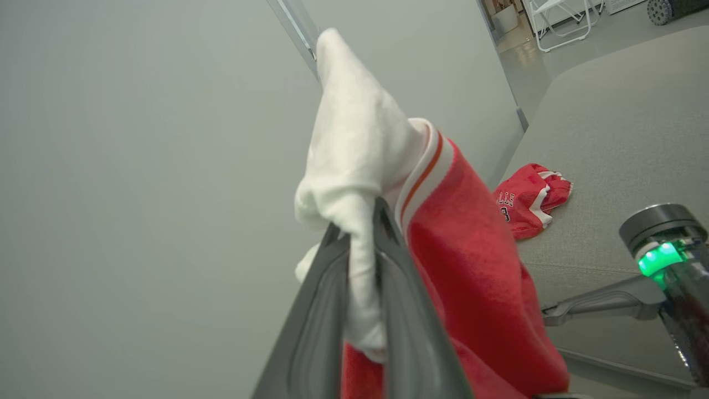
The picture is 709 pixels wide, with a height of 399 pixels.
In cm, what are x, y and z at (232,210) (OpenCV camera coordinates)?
(-23.0, -0.3, 51.0)

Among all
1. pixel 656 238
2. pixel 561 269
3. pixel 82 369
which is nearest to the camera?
pixel 656 238

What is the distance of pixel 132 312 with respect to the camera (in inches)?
15.53

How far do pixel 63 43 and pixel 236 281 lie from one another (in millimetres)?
438

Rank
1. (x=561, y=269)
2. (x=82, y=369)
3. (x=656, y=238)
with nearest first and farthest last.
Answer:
(x=656, y=238), (x=82, y=369), (x=561, y=269)

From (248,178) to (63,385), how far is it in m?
0.403

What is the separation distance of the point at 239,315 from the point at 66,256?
27.1cm

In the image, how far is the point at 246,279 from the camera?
1.707 feet

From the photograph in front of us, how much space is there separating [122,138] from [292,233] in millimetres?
331

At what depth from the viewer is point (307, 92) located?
2.068 ft

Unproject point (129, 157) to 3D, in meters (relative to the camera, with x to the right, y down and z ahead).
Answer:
(-0.345, -0.083, 0.403)

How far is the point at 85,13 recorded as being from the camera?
36.3 cm

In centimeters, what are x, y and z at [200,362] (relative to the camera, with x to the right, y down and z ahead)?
(-26.5, 25.7, 45.6)

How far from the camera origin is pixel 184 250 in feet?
1.474

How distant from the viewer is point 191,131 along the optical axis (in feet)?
1.528

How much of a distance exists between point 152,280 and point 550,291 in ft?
2.153

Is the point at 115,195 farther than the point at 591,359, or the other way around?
the point at 591,359

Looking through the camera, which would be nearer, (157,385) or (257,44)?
(157,385)

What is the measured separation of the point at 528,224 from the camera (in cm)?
50.4

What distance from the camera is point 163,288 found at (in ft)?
1.394

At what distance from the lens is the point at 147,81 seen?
418 mm

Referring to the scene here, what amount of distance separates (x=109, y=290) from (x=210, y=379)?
0.731 ft
